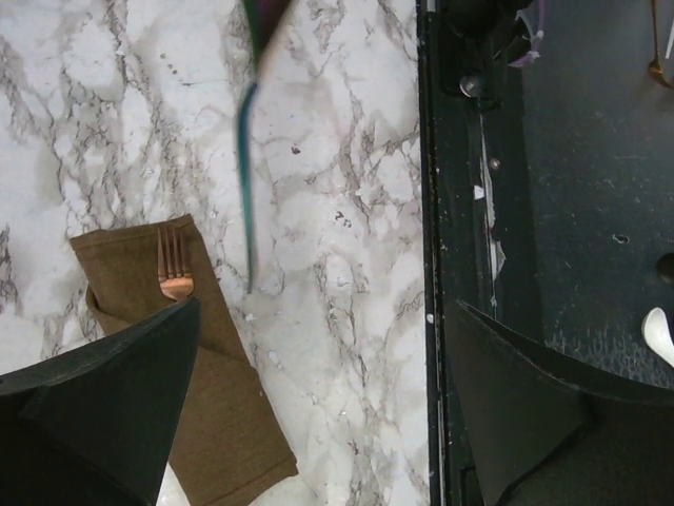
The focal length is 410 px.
In the photo, the brown napkin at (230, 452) is found to the left of the gripper.
The lateral offset of the thin fork at (174, 271) from the gripper fingertips is 13.5 centimeters left.
The camera is separated from the thin fork at (174, 271) by 35.0 centimeters.
The approach depth from the fingertips to the brown napkin is about 0.9 centimeters.
